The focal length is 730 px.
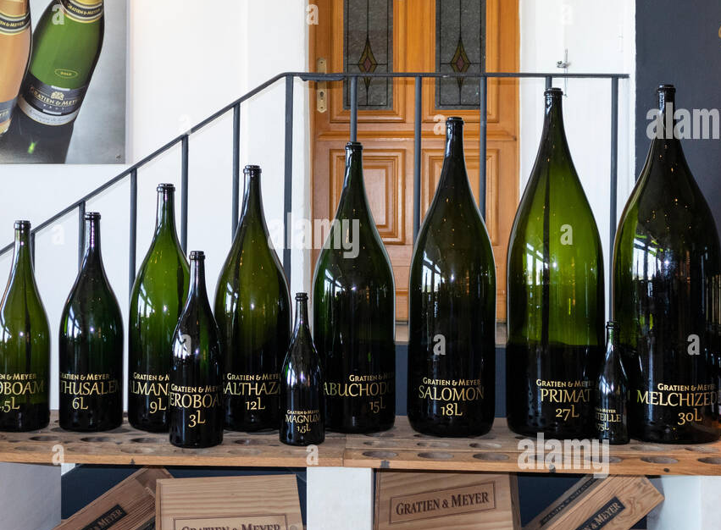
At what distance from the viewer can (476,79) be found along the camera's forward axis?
323 cm

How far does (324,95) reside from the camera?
318 centimetres

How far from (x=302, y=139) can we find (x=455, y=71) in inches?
29.7

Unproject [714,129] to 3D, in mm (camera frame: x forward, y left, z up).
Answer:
(1953, -911, 348)

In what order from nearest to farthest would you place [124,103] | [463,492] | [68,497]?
[463,492]
[68,497]
[124,103]

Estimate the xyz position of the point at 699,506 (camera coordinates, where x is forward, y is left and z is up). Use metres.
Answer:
(0.92, -0.41, -0.30)

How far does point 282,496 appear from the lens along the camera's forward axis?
109cm

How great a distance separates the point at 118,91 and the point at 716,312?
106 inches

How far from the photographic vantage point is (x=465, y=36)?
10.6 feet

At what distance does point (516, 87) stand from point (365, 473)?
8.65 feet

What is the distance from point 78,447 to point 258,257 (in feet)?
1.32

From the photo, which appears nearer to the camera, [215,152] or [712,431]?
[712,431]

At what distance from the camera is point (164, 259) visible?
119 cm

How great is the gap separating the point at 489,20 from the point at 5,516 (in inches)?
111

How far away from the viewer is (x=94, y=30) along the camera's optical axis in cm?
307

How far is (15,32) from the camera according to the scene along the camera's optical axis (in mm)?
3057

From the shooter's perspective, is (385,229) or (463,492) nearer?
(463,492)

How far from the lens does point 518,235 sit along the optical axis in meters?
1.12

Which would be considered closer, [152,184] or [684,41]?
[684,41]

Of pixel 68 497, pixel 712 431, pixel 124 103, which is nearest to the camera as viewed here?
pixel 712 431

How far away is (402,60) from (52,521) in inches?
99.0

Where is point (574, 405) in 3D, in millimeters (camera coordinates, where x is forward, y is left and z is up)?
(990, -283, -187)

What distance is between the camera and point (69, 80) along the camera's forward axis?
121 inches
